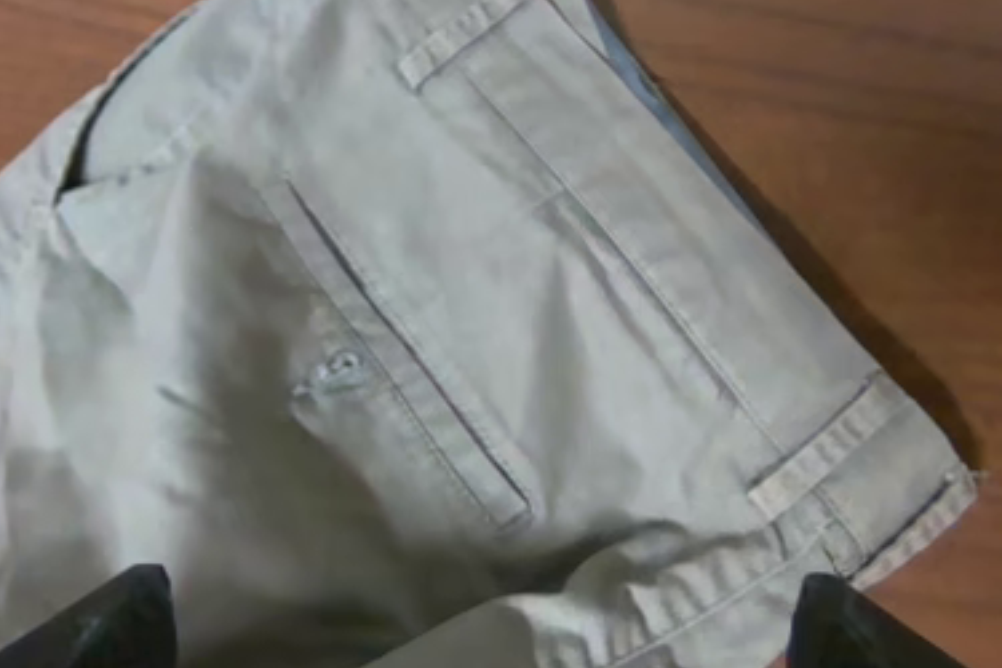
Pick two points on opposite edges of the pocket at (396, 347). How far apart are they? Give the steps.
Physical size ~ 13.4 cm
Edges: (272, 188), (530, 519)
Apparent size = sqrt((530 - 272)**2 + (519 - 188)**2) = 420 px
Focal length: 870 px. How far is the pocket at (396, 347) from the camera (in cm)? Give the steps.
Depth = focal length * physical size / apparent size = 870 * 13.4 / 420 = 27.8 cm
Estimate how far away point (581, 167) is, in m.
0.27
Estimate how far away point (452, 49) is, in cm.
28.4
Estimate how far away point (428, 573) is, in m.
0.26
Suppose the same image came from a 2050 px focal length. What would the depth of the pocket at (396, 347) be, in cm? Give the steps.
Depth = focal length * physical size / apparent size = 2050 * 13.4 / 420 = 65.4 cm
